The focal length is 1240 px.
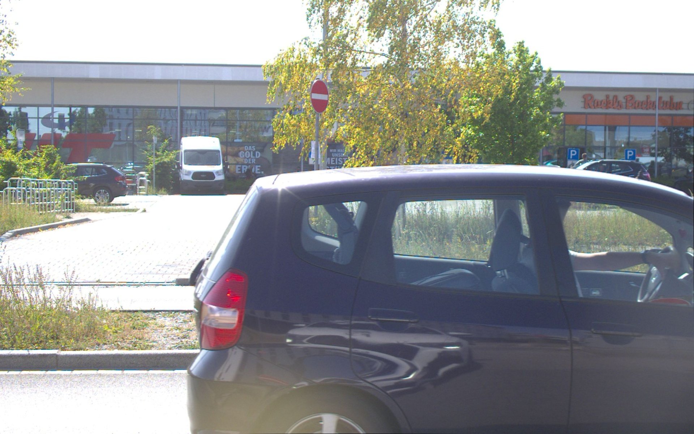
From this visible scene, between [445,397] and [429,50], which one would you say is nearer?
[445,397]

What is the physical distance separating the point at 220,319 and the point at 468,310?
1430 millimetres

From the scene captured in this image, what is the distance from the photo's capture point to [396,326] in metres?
5.06

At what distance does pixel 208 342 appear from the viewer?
5.09m

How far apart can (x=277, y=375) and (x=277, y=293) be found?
3.72 ft

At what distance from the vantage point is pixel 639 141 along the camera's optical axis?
232ft

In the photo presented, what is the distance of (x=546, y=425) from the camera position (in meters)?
5.02

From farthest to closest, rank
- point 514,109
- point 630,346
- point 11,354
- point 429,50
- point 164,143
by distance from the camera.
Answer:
1. point 164,143
2. point 514,109
3. point 429,50
4. point 11,354
5. point 630,346

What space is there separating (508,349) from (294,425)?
0.93 m

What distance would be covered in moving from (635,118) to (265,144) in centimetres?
2116

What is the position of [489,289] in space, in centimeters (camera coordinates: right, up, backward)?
(77, -40, -657)

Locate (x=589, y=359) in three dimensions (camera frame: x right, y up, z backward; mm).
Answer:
(995, -592, -5024)

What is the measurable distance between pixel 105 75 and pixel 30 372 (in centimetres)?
5609

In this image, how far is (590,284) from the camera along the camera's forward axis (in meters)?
6.45

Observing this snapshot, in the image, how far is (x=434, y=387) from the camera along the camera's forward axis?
504 centimetres

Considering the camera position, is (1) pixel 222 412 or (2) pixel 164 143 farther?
(2) pixel 164 143

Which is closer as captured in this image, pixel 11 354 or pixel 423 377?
pixel 423 377

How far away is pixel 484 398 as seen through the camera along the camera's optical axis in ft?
16.7

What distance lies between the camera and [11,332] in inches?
369

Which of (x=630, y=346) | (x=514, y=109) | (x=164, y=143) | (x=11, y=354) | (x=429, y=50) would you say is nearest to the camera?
(x=630, y=346)

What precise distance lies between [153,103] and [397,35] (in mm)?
46365

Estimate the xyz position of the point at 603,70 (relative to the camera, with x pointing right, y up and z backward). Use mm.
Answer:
(13752, 7494, -65902)

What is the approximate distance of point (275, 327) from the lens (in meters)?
5.06
